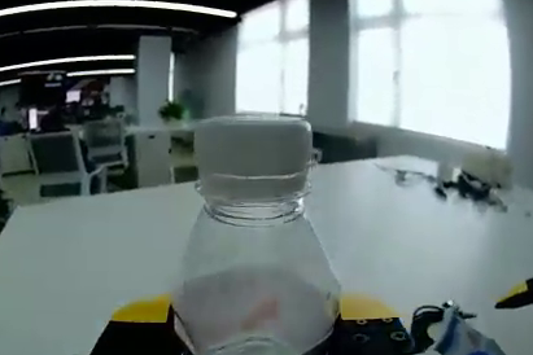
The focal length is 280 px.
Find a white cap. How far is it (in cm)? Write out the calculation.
Position in the image: (253, 158)
Edge pixels: (252, 115), (252, 198)
Apparent span = 198 - 115 = 83 px
Real span ~ 2.0 cm
Depth = focal length * real span / apparent span = 280 * 2.0 / 83 = 6.7 cm
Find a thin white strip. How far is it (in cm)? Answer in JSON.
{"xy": [69, 3], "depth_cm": 246.6}
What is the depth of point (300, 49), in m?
3.293
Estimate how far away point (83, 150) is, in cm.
179.8
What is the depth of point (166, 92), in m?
5.236
